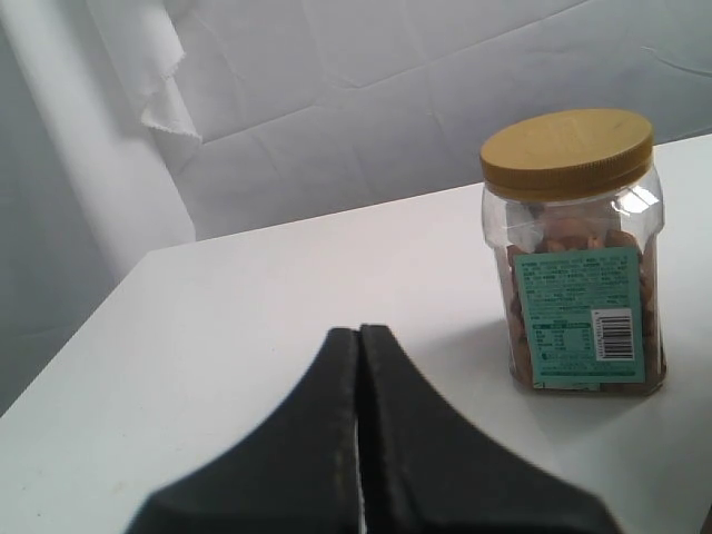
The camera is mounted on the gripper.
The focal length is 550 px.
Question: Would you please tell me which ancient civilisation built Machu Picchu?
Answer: Machu Picchu was built by the Inca civilisation in the 15th century.

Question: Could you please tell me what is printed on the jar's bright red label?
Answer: The label is actually green.

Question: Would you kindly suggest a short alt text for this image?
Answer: Clear jar on a white table

Question: From the camera, how far is the gold-lidded jar at column 577, row 256?
Answer: ~28.4 cm

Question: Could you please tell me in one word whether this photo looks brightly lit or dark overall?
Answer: Bright

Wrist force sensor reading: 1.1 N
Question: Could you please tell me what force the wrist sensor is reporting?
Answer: The wrist force sensor is reporting 1.1 N.

